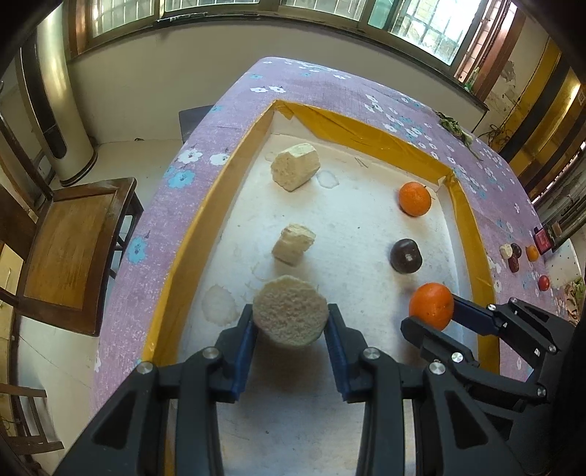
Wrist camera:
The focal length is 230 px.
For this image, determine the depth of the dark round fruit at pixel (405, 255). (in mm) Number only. 157
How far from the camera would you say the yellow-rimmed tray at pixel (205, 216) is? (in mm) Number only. 116
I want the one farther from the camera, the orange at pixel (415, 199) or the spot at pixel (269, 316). orange at pixel (415, 199)
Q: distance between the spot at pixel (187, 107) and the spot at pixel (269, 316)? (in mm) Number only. 1447
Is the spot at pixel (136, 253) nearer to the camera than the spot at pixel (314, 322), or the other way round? spot at pixel (314, 322)
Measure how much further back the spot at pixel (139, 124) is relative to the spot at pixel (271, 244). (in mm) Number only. 943
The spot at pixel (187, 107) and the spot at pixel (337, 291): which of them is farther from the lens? spot at pixel (187, 107)
